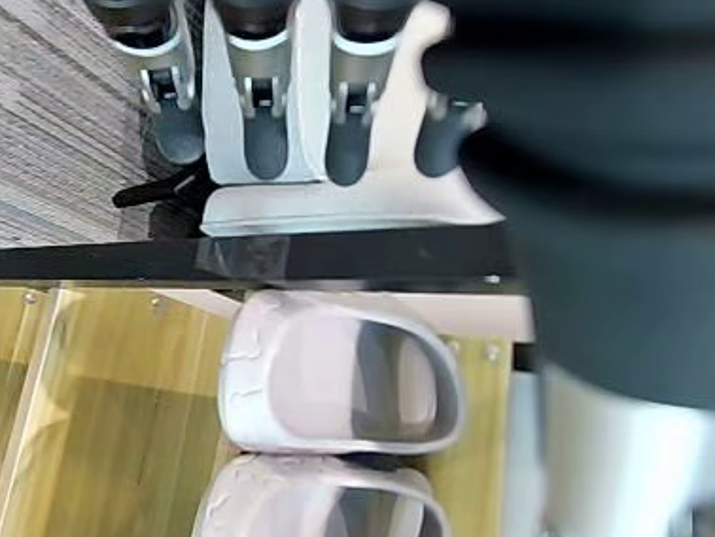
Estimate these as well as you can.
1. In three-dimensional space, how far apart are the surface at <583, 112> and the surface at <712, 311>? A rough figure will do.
3 cm
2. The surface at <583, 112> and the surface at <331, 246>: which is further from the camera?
the surface at <331, 246>
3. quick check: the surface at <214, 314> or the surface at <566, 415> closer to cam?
the surface at <566, 415>
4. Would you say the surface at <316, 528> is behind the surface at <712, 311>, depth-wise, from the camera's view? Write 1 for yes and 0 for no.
1
